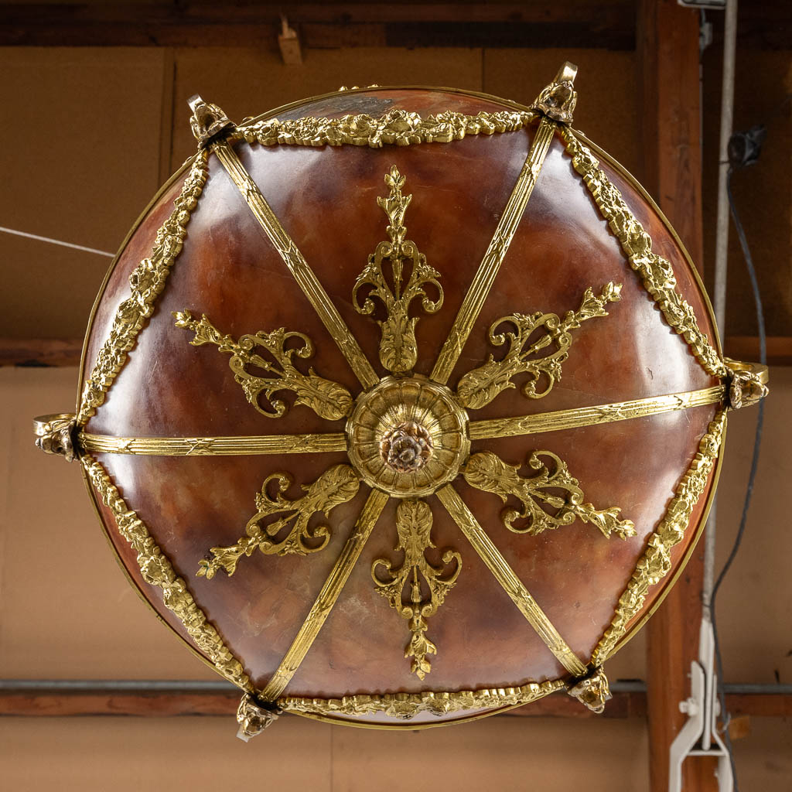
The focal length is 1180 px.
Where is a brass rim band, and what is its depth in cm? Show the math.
Pixel: (339, 437)
Edge pixels: (83, 447), (724, 394)
Span in pixels = √((724 − 83)² + (447 − 394)²) = 643 px
Real span ≈ 59.7 cm
Depth = focal length × real span / span in pixels = 1180 × 59.7 / 643 = 109.6 cm
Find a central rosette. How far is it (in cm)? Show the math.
Pixel: (407, 436)
Edge pixels: (347, 433), (469, 439)
Span in pixels = √((469 − 347)² + (439 − 433)²) = 122 px
Real span ≈ 11.1 cm
Depth = focal length × real span / span in pixels = 1180 × 11.1 / 122 = 107.4 cm
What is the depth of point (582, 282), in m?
1.097
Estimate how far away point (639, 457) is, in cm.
111.9
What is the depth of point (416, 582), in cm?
109.7
